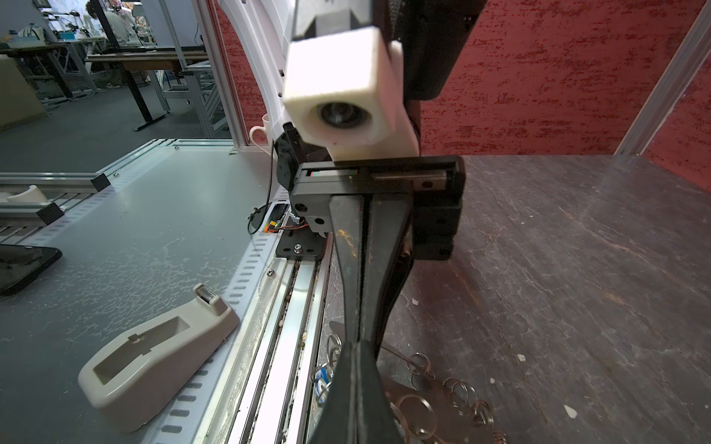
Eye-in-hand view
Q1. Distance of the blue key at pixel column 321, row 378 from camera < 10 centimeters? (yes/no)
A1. no

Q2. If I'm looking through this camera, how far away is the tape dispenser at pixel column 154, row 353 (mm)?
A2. 218 millimeters

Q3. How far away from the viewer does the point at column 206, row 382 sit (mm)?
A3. 245 millimeters

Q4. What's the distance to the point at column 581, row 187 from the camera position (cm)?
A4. 50.0 centimeters

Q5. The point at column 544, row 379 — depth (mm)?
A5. 242 millimeters

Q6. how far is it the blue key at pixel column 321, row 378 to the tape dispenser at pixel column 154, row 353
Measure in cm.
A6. 15.1 centimeters

